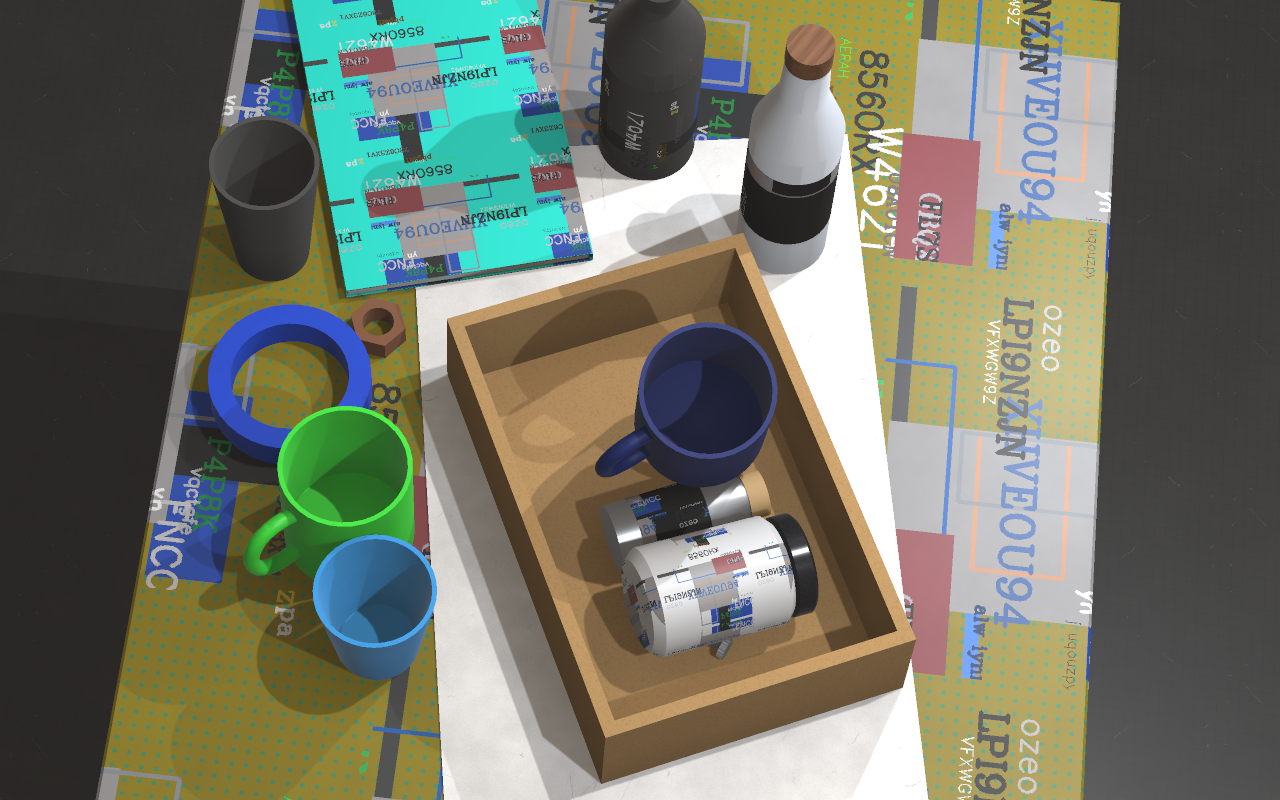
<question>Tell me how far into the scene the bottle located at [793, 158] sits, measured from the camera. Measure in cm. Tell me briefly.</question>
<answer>224 centimeters.</answer>
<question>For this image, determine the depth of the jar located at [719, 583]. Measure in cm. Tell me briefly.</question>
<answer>I'd say 217 centimeters.</answer>
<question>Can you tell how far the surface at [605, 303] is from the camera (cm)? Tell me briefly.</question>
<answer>Roughly 229 centimeters from the viewpoint.</answer>
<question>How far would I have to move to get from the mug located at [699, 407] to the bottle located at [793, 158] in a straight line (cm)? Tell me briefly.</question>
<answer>17 centimeters or so.</answer>
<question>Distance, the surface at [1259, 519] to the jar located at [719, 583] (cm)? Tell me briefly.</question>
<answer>Estimated: 96 centimeters.</answer>
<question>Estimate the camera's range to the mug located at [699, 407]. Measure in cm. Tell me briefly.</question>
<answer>Depth: 224 centimeters.</answer>
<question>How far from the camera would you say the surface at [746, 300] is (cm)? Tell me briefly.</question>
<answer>230 centimeters, roughly.</answer>
